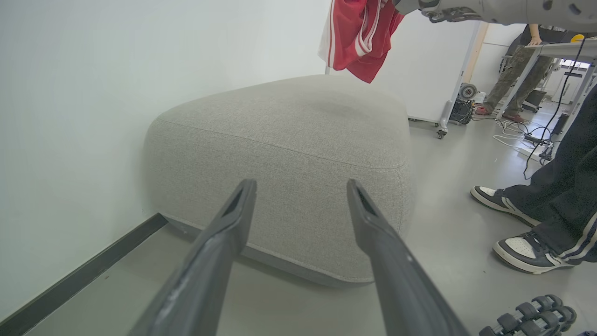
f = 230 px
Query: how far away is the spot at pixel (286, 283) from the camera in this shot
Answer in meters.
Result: 0.519 meters
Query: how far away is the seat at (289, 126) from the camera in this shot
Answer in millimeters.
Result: 414 millimeters
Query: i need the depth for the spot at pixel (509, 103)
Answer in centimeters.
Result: 227.8 centimeters
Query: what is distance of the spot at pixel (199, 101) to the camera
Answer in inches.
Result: 20.5 inches
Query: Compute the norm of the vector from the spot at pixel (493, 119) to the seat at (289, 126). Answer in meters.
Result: 2.896 meters
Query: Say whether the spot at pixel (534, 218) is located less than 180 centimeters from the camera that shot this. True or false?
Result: true
